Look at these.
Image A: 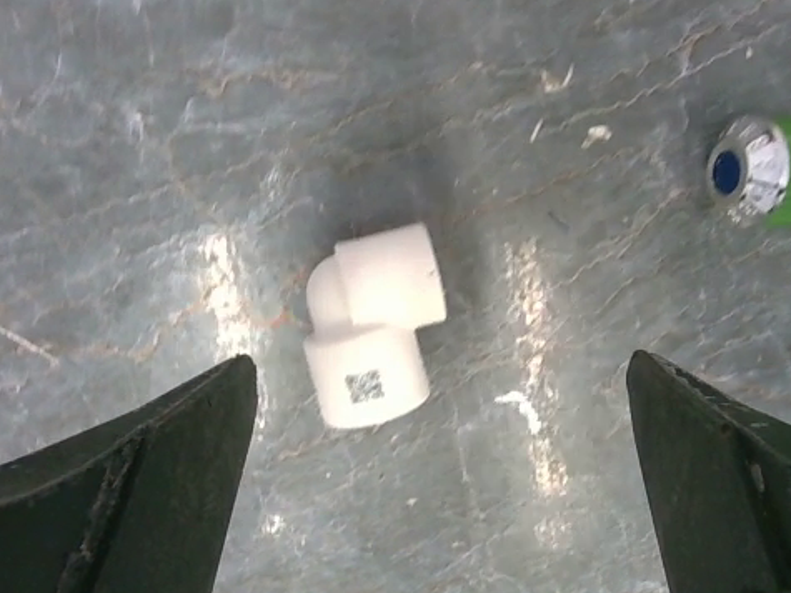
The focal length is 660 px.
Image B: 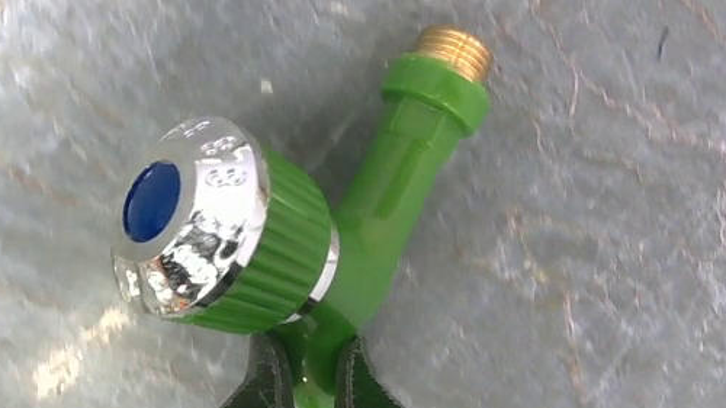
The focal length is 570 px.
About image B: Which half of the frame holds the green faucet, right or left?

left

